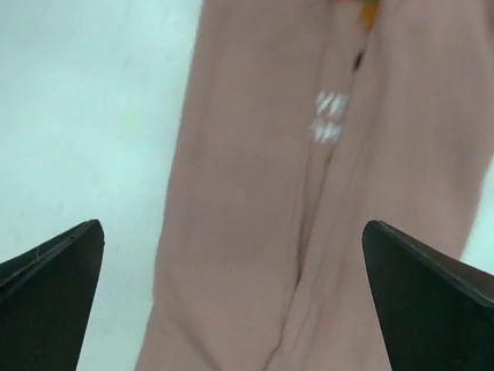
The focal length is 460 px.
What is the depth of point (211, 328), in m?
0.384
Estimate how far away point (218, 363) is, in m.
0.386
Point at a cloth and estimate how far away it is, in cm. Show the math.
Location: (264, 355)
Edge pixels: (180, 127), (481, 186)
Size in the image = sqrt((481 - 180)^2 + (186 - 127)^2) = 307 px
True size: about 22.8 cm
Depth = focal length * true size / size in the image = 460 * 22.8 / 307 = 34.2 cm
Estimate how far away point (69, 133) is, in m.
0.397
